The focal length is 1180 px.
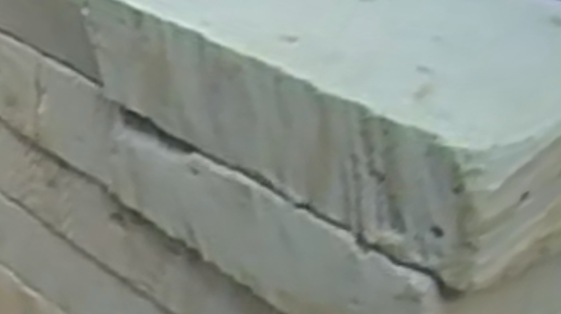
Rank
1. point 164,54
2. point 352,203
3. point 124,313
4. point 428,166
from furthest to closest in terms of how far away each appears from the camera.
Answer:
1. point 124,313
2. point 164,54
3. point 352,203
4. point 428,166

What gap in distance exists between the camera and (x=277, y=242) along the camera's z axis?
0.66 metres

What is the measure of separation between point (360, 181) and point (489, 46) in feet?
0.36

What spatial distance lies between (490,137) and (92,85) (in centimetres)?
32.0

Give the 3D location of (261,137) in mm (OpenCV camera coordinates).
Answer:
(-11, -11, 653)

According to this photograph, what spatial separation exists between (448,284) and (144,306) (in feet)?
1.07

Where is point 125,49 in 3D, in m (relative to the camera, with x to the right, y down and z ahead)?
(-0.094, -0.065, 0.711)

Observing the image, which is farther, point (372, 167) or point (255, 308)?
point (255, 308)

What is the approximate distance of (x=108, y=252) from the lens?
33.22 inches

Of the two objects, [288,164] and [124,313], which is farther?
[124,313]

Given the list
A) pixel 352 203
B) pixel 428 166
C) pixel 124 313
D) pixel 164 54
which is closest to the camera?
pixel 428 166

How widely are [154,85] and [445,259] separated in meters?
0.23

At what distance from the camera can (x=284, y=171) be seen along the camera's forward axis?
0.63m

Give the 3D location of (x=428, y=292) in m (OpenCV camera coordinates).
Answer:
(0.070, 0.065, 0.572)

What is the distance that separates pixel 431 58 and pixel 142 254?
0.915ft

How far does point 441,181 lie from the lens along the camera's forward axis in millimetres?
541

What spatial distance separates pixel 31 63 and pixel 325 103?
1.019ft

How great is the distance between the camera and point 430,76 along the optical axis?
0.60 meters

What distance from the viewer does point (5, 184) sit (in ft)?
3.04

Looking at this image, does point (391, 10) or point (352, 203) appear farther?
point (391, 10)

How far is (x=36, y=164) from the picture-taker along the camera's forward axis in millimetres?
877

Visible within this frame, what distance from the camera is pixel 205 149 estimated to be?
69.2 cm

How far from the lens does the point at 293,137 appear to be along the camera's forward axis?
2.031ft
